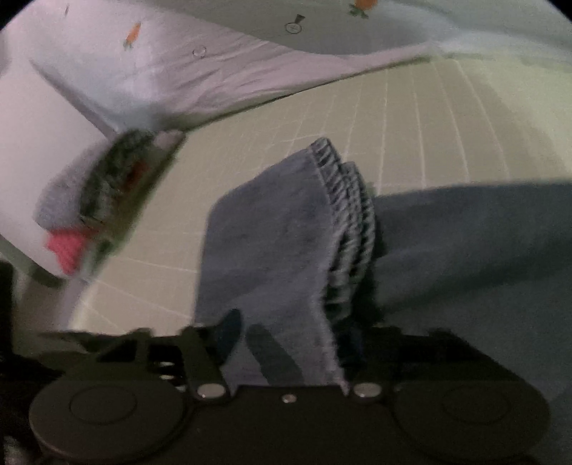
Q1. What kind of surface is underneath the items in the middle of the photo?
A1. They are on a flat beige surface with thin pale lines.

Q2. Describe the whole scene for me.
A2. A dark blue-grey piece of fabric with a thick seam lies on a beige surface, with black gripper parts in front of it. Behind it is a pale cloth with small printed pictures. A blurry pile of grey, dark and red fabric sits off to the left.

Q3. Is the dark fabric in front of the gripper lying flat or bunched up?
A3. It is bunched up into a raised fold near the gripper.

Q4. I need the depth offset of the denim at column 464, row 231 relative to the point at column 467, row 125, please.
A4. -6.3 cm

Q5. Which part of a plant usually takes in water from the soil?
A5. The roots

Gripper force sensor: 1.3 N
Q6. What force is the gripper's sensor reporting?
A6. 1.3 N

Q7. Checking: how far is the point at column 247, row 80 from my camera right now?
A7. 41.4 cm

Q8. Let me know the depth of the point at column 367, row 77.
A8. 33.4 cm

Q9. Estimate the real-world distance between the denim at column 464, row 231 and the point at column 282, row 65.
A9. 41.6 cm

